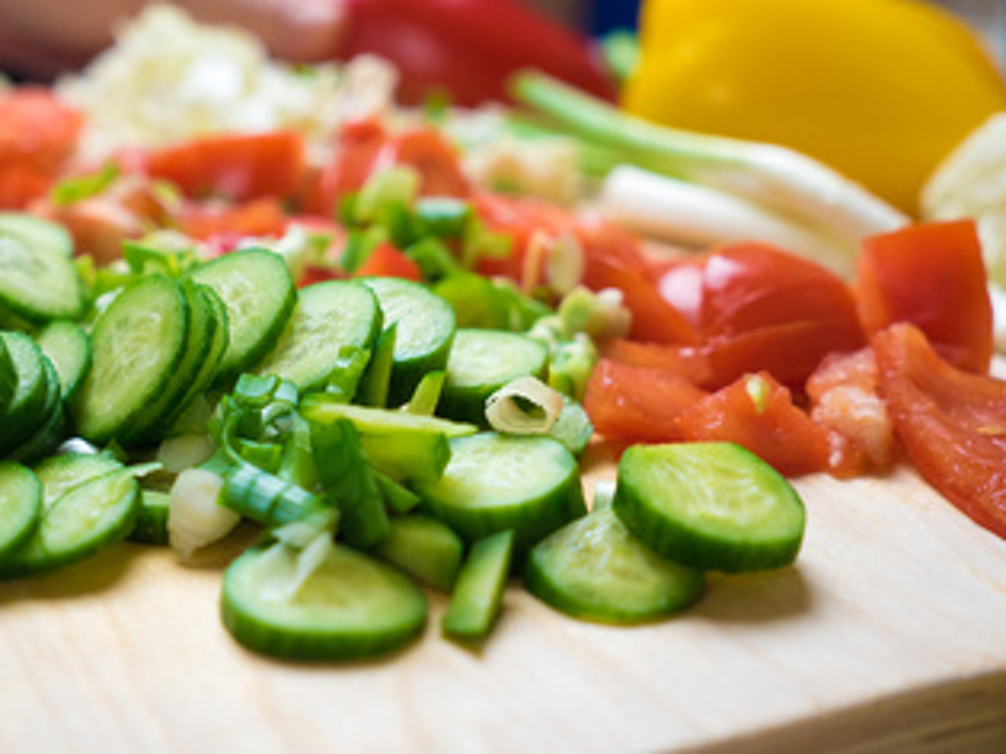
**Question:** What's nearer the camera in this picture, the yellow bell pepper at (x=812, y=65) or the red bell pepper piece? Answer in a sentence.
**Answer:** Of the two, the yellow bell pepper at (x=812, y=65) and the red bell pepper piece, the one nearest the camera is the yellow bell pepper.

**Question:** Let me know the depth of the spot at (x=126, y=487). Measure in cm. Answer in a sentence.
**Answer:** From the look of it, the spot at (x=126, y=487) is 37.0 centimeters from the camera.

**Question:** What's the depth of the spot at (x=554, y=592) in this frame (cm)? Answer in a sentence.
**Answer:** The camera is separated from the spot at (x=554, y=592) by 35.7 centimeters.

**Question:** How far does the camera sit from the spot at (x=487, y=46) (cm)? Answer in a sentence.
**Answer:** The distance from the camera to the spot at (x=487, y=46) is 62.7 centimeters.

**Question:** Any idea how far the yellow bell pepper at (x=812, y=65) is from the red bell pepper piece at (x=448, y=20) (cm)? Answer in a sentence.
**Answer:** The straight-line distance between the yellow bell pepper at (x=812, y=65) and the red bell pepper piece at (x=448, y=20) is 12.3 centimeters.

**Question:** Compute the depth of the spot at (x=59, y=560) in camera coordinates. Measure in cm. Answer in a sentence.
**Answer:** The range from the camera to the spot at (x=59, y=560) is 36.1 centimeters.

